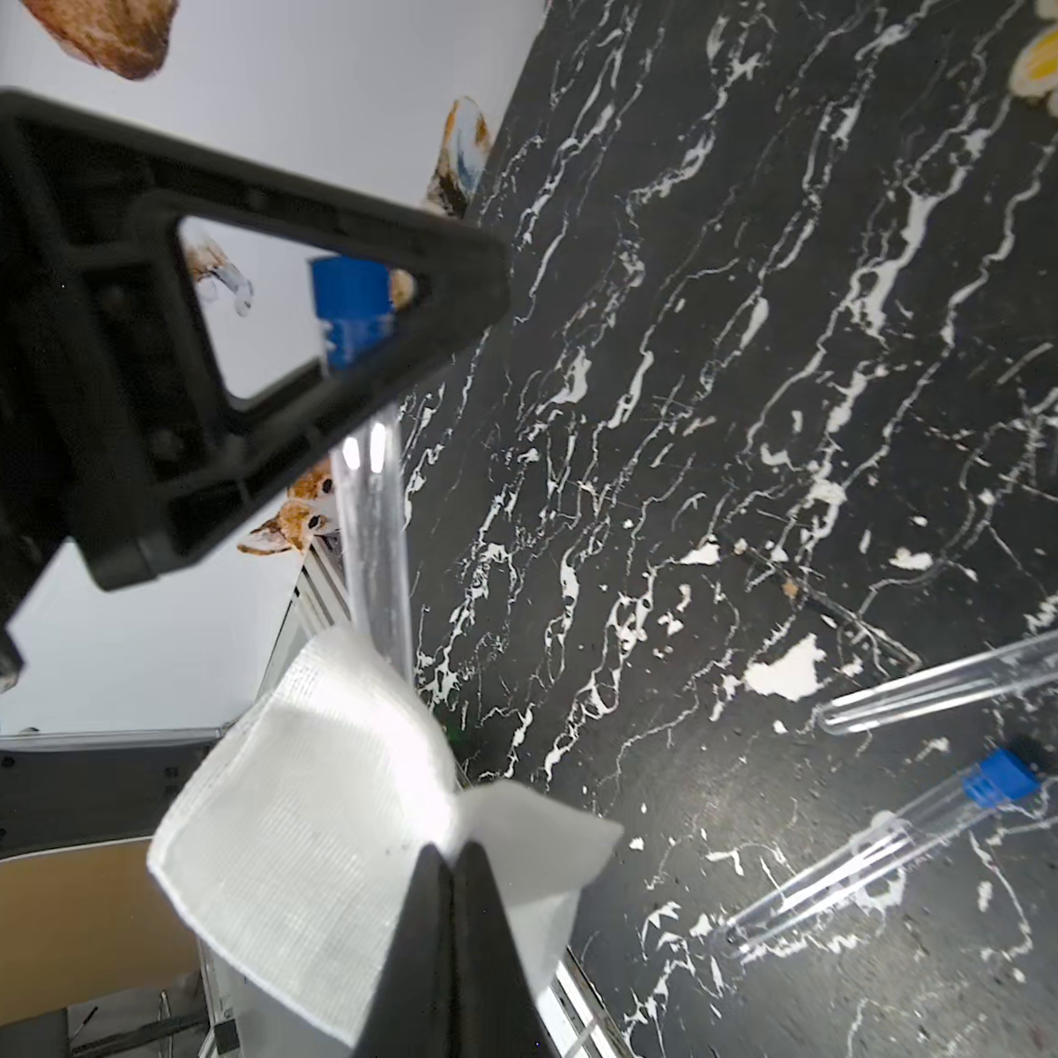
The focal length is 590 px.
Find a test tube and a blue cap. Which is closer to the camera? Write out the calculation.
Test tube: at (991, 784), depth ~ 23.1 cm
Blue cap: at (351, 284), depth ~ 10.4 cm
Compare the depths: 10.4 < 23.1
Closer to the camera: blue cap
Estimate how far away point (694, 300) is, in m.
0.372
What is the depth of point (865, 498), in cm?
28.5
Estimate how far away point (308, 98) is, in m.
0.508
